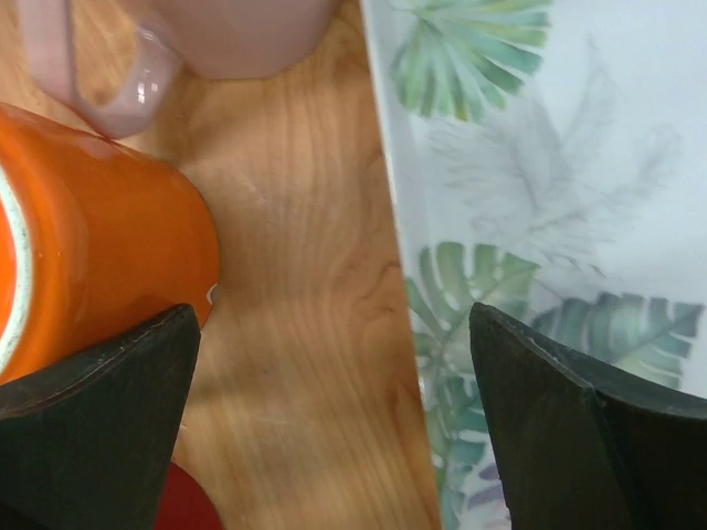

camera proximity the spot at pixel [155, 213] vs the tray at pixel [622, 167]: The spot at pixel [155, 213]
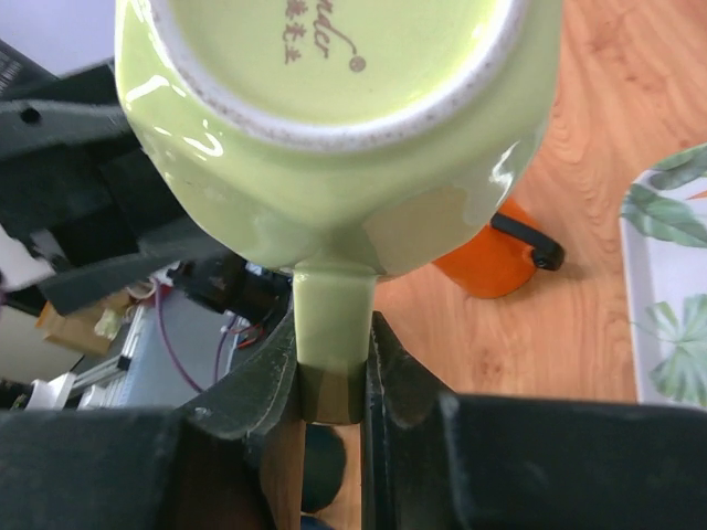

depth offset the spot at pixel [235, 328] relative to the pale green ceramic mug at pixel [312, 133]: 63.8cm
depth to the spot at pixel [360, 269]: 9.3cm
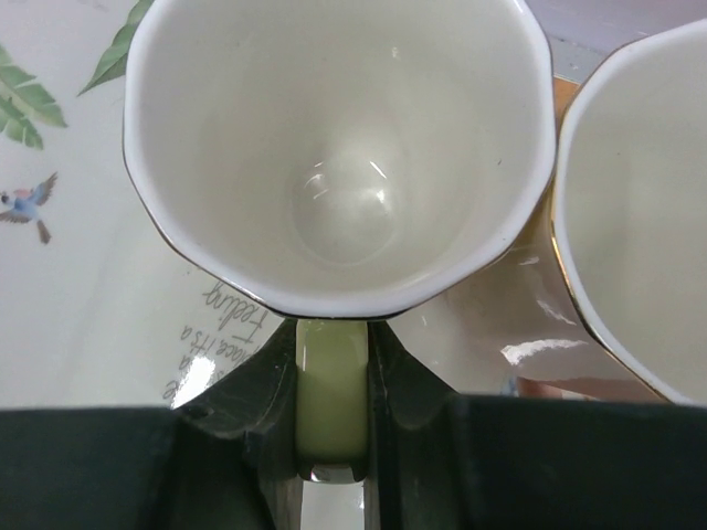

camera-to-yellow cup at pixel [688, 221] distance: 12.7cm
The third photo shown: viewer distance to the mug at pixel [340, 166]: 14.0cm
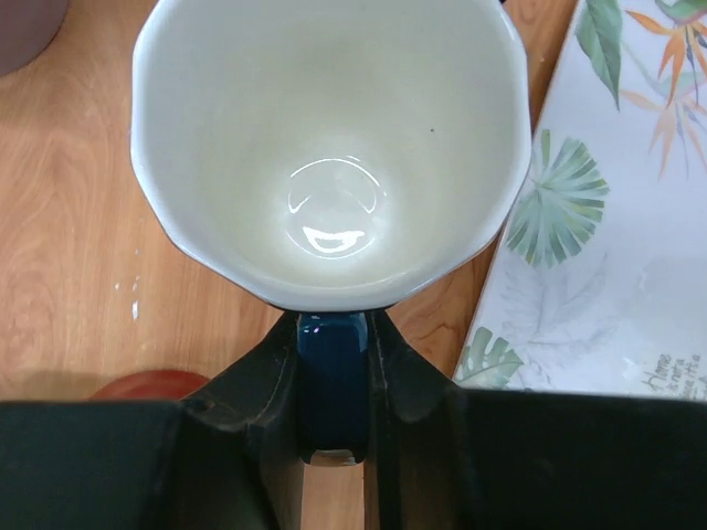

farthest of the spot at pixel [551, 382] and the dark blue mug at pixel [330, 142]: The spot at pixel [551, 382]
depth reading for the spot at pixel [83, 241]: 20.5cm
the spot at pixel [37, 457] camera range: 3.1cm
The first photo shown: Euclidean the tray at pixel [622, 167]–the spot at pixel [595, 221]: 2.0cm
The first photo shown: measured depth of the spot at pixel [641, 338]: 16.2cm
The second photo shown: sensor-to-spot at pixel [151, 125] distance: 7.8cm
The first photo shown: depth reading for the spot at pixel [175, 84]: 17.7cm
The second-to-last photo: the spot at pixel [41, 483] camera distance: 3.0cm
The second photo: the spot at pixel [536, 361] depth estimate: 36.5cm
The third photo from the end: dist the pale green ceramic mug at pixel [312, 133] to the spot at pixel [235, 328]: 67.1cm
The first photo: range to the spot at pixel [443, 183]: 16.6cm
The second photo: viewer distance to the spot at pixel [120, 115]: 17.8cm
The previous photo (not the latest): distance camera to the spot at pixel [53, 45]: 21.2cm
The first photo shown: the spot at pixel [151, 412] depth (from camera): 8.0cm
